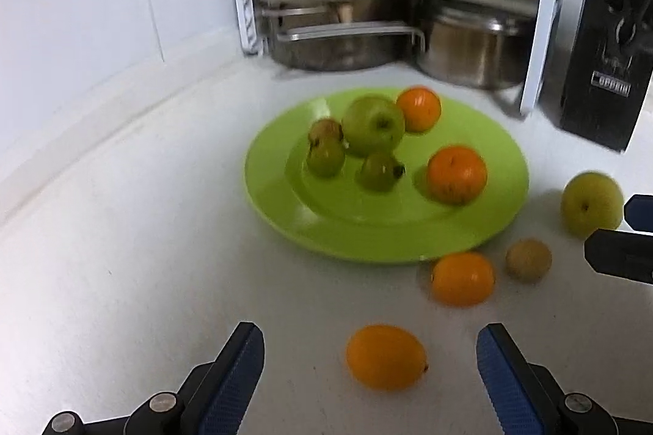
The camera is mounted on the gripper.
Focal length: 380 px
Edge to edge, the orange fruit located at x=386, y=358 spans 0.038 m.
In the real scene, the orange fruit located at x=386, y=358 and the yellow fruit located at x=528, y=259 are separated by 0.109 m, point to point.
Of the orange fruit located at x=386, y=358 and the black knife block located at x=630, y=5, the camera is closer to the orange fruit.
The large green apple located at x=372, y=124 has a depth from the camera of 0.277 m.
